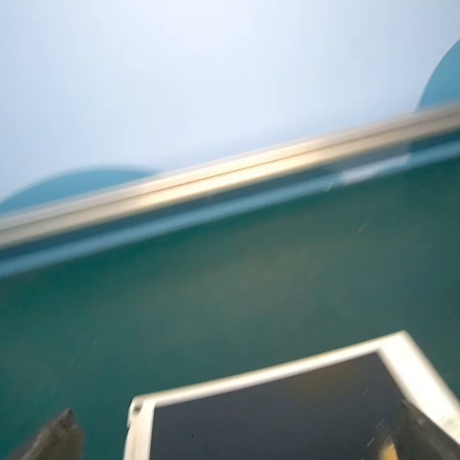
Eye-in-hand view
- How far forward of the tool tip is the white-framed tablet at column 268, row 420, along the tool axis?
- approximately 3.7 inches
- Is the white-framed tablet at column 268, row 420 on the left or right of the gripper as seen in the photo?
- right
